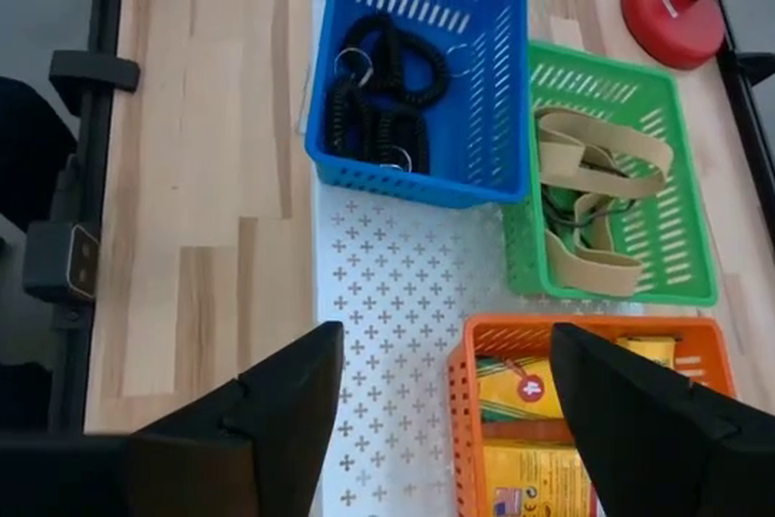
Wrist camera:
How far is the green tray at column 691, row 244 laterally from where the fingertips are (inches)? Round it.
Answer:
6 inches to the right.
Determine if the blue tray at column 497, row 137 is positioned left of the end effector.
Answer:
No.
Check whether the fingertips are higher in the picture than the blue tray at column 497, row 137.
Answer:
No.
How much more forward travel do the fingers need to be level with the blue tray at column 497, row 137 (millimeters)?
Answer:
181 millimeters ahead.
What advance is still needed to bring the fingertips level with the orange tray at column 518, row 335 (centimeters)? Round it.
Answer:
11 centimeters ahead.
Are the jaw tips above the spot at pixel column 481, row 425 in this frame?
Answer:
Yes.
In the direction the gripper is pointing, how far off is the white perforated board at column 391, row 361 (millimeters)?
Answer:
119 millimeters from the fingertips.
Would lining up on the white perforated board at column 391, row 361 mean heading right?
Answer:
No.
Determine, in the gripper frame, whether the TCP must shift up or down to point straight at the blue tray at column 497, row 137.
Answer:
To aim directly at the blue tray at column 497, row 137, the end effector must shift, in its own frame, up.
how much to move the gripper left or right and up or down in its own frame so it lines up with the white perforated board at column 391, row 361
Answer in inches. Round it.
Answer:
Go 1 inch to the left and 3 inches down.
